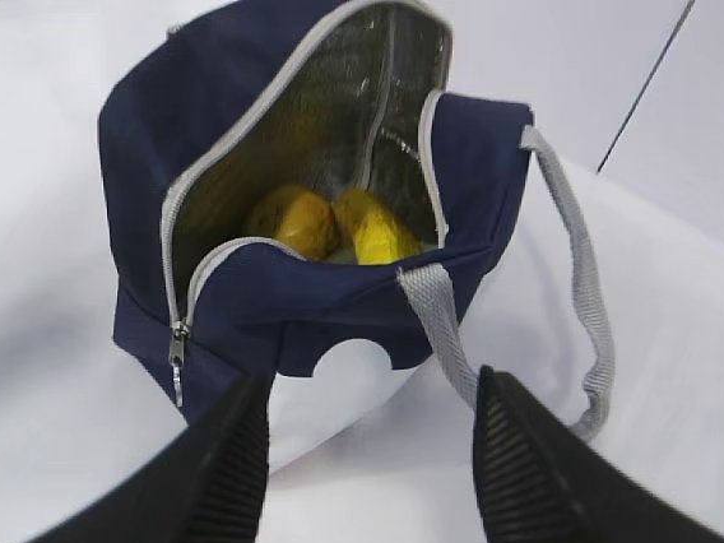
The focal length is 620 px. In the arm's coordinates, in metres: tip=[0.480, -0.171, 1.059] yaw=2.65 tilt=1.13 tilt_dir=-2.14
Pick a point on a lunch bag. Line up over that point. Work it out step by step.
Lunch bag: pixel (261, 96)
Where the gripper would land: below the image
Error right in the image ≈ -0.038 m
Error up in the image ≈ 0.221 m
Image right, in the arm's axes = (cos(yaw), sin(yaw)) = (cos(2.65), sin(2.65)) = (-0.882, 0.472)
Image up, in the arm's axes = (-sin(yaw), cos(yaw)) = (-0.472, -0.882)
Move = error right × image right + error up × image up = -0.038 × (-0.882, 0.472) + 0.221 × (-0.472, -0.882) = (-0.071, -0.213) m
New position = tip + move = (0.480, -0.171) + (-0.071, -0.213) = (0.409, -0.384) m
Length of the move = √((-0.071)² + (-0.213)²) = 0.225 m
Lined up before the move (within 0.02 m)? 0.225 ≥ 0.02, so no
